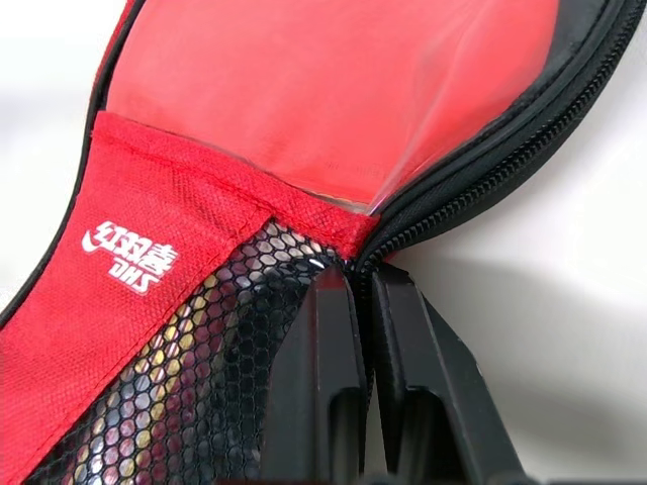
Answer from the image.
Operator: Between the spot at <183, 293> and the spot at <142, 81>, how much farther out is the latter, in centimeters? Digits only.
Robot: 3.8
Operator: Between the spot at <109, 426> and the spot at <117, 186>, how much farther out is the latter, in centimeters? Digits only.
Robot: 3.0
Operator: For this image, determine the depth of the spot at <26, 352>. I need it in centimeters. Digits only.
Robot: 12.0
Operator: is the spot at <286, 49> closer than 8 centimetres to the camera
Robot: Nope
